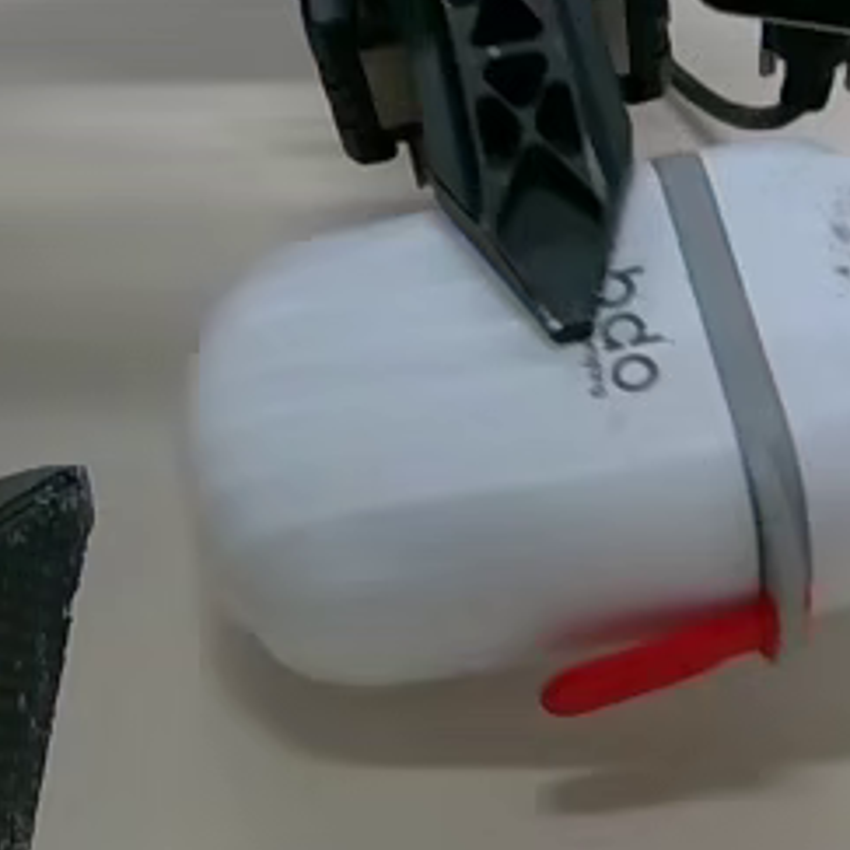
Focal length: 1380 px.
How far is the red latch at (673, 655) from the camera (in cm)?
16.9
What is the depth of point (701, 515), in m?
0.163
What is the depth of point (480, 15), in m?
0.194
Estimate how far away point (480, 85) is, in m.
0.187
